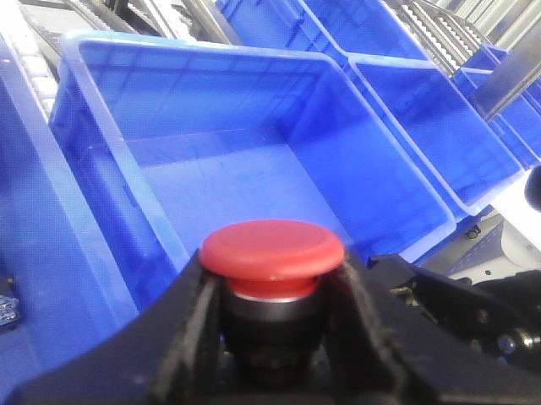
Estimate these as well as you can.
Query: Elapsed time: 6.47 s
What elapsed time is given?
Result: The elapsed time is 6.47 s.
Query: The spot at pixel (315, 68) vs the spot at pixel (18, 302): is the first one farther from the camera? Write 1 for yes and 0 for no.
Result: 1
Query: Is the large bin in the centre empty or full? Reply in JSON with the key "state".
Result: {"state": "empty"}
Query: In terms of distance to the camera, which is greater: the empty blue box seen at (221, 169) or the red button seen at (273, 248)?
Result: The empty blue box
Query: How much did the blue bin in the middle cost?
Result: Can't tell from the photo.
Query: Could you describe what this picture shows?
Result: A blurry red-topped black object, with more black parts beside it, sits in front of several blue plastic bins, with metal parts visible behind and to the side of them.
Query: Camera distance of the spot at pixel (193, 153)?
Result: ~595 mm
